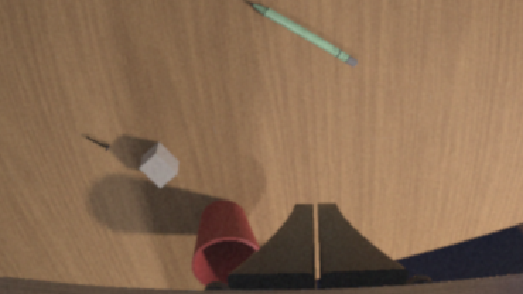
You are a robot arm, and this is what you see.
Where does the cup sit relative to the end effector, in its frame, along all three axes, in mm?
98 mm to the left, 201 mm down and 220 mm forward, relative to the hand.
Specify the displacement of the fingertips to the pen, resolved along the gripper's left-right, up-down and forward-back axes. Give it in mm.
The fingertips need to go 4 mm to the left, 20 mm up and 252 mm forward.
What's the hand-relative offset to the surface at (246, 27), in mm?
57 mm to the left, 28 mm up and 248 mm forward in the hand's frame.
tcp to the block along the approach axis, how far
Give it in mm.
Roughly 208 mm ahead of the tips.
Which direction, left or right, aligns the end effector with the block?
Left for the block.
